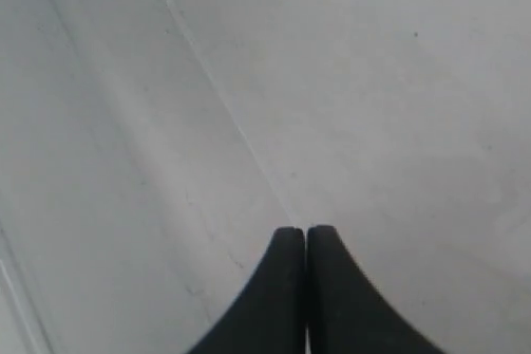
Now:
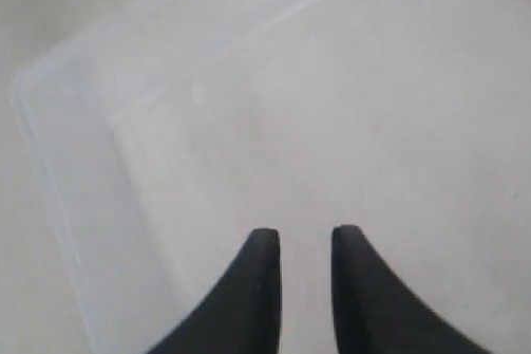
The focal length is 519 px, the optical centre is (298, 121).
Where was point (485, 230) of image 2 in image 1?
[487, 233]
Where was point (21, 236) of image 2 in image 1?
out of view
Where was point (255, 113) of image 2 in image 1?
[155, 80]
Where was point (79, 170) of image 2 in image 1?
out of view
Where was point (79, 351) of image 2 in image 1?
out of view
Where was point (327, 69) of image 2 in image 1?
[250, 7]
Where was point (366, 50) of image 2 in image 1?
out of view
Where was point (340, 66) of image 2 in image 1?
[267, 0]
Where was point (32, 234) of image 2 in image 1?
out of view
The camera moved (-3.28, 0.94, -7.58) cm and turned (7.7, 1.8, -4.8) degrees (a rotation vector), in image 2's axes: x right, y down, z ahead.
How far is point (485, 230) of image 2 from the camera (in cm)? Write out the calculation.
Match in image 1: (487, 233)
Lens distortion: small
Without the rotation = (487, 233) rotated by (-7.7, -1.8, 4.8) degrees = (463, 322)
Parallax in y = 322 - 230 = 92 px
Pixels from centre = 322 - 121 = 201 px
Depth = (focal length × move down - pixels from centre × move ahead) / parallax = (519 × 0.94 - 201 × (-7.58)) / 92 = (487.86 - (-1523.58)) / 92 = 2011.44 / 92 = 21.9 cm
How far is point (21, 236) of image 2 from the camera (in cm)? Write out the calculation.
Match in image 1: out of view, so can't triangulate
Depth by eye ≈ 26.1 cm
